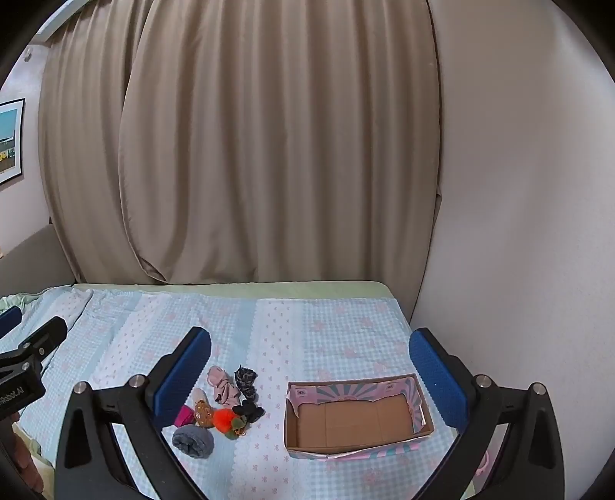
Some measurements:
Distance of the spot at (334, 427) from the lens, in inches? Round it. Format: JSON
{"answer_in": 18}
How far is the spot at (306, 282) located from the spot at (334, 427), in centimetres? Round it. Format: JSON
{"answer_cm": 63}
